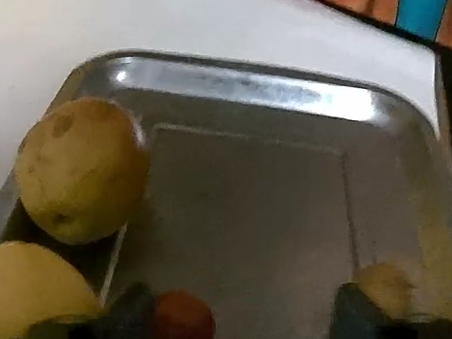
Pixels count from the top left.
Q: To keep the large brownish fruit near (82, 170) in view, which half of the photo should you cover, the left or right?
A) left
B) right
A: B) right
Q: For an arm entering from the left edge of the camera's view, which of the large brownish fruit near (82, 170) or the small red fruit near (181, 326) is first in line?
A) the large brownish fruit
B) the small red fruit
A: A) the large brownish fruit
